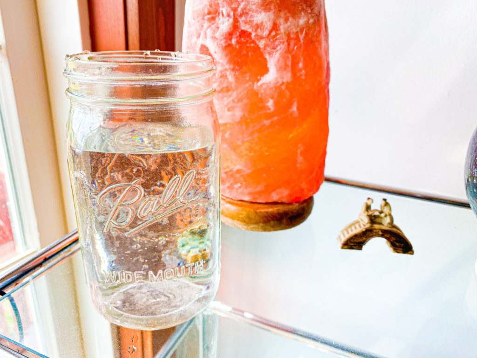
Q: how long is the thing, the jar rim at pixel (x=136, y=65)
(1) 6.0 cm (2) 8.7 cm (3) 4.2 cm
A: 2
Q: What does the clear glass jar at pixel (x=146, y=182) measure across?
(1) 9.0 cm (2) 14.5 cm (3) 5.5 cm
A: 1
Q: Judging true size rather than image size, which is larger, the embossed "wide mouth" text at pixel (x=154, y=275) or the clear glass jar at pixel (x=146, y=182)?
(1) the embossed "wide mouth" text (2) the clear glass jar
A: 2
